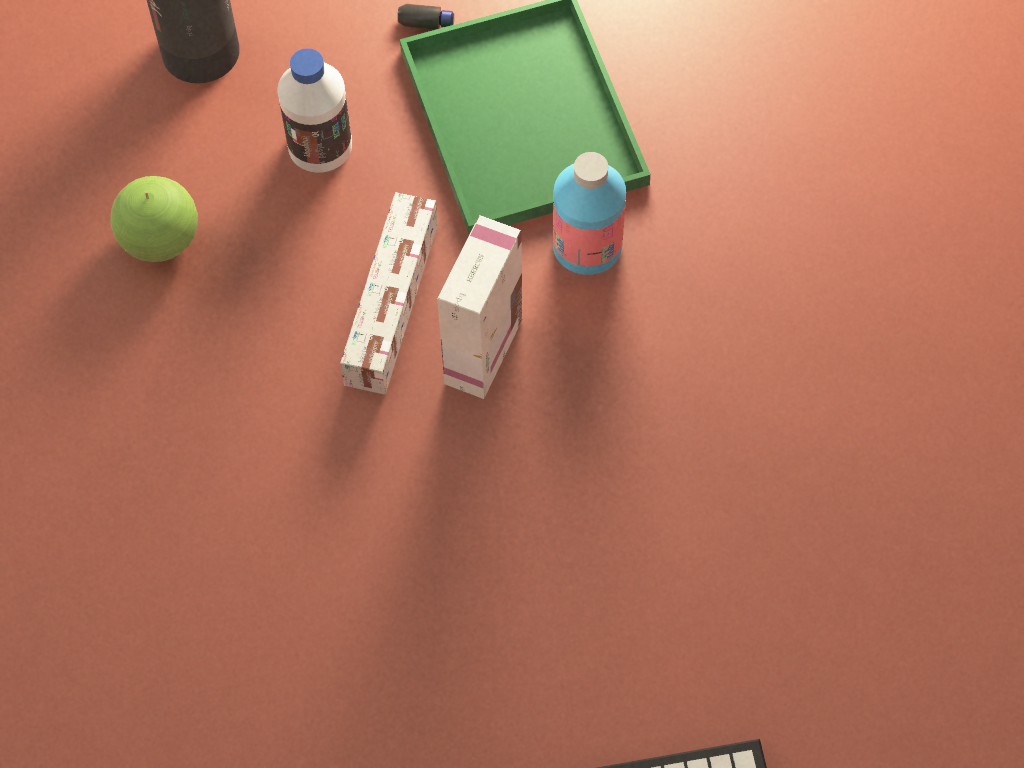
Find the distance between the box near (389,293) and the plug near (424,16). No need to be exact.
about 0.3 m

what depth is the box near (389,293) at
No need to be exact.
about 1.9 m

How far does the bottle near (588,215) sit from the tray near (519,108)? No need to be exact.
about 0.2 m

What's the depth to the tray near (519,108)? No need to be exact.
about 2.0 m

depth from camera for the bottle near (588,215)
No need to be exact.
about 1.9 m

Camera-to-plug near (424,16) range? No need to be exact.
about 2.1 m

How far does point (6,422) lie from the point of view of this shot? No need to be exact.
about 1.9 m

